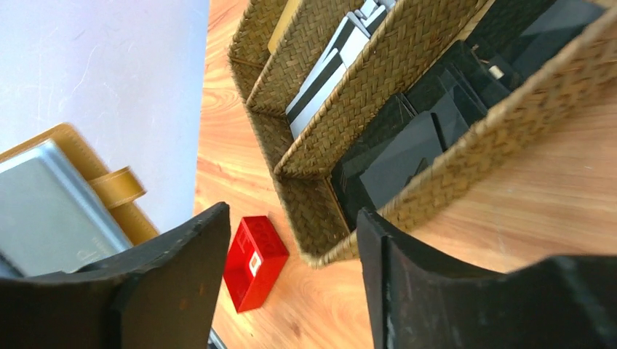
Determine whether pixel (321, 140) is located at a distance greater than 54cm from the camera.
No.
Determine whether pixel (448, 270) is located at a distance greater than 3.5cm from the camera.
Yes.
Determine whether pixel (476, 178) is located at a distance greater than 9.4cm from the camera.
Yes.
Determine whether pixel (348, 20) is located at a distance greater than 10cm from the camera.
Yes.
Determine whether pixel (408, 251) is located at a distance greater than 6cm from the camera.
Yes.
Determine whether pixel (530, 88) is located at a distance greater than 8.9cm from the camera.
Yes.
